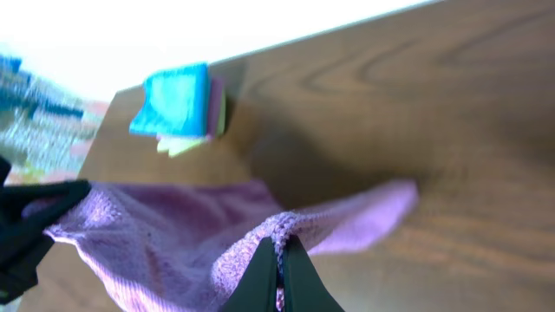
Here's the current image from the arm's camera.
**Question:** Which has more distance from the camera: point x=60, y=126 or point x=42, y=289?
[A] point x=42, y=289
[B] point x=60, y=126
**Answer:** B

**Question:** What's the range from the camera to point x=19, y=54?
[A] 88.6 cm
[B] 19.5 cm
[C] 41.6 cm
[D] 9.1 cm
**Answer:** A

**Question:** Where along the depth axis is point x=357, y=190, counting from the camera?
[A] 49.9 cm
[B] 34.1 cm
[C] 73.0 cm
**Answer:** B

**Question:** Find the distance between point x=357, y=190 and point x=19, y=54.
[A] 52.7 cm
[B] 112.3 cm
**Answer:** B

**Question:** Estimate the camera's range to point x=28, y=143.
[A] 91.6 cm
[B] 50.0 cm
**Answer:** A

**Question:** I need the actual distance from point x=28, y=143 to point x=467, y=256, not the on-screen one.
[A] 247.4 cm
[B] 119.6 cm
**Answer:** B

